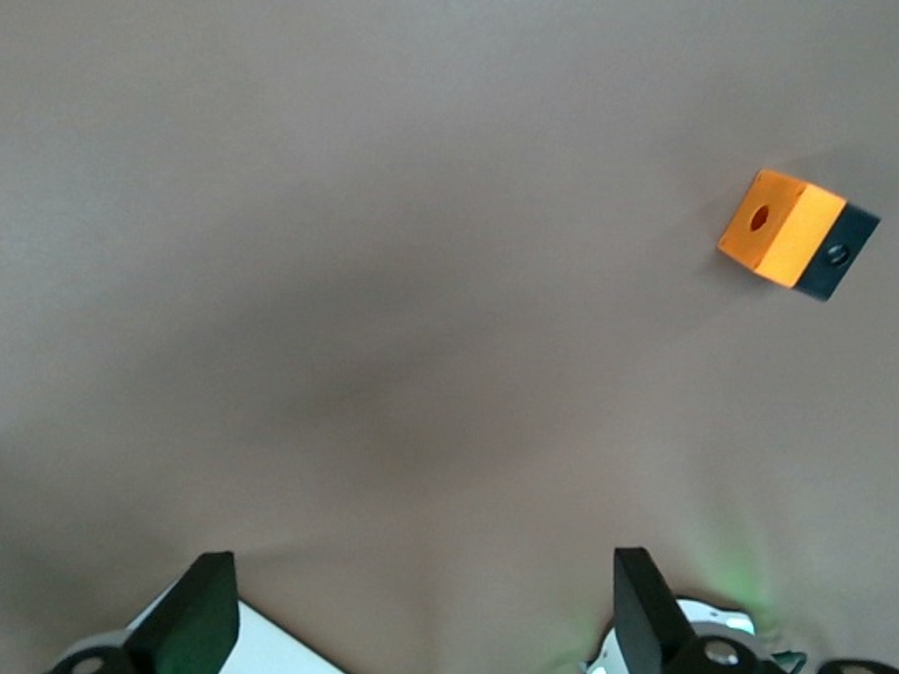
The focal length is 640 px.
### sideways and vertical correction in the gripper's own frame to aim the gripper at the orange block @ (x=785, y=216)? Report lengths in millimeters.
Right: 242mm / up: 103mm

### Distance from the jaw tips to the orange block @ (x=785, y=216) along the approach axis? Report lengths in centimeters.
30.6cm

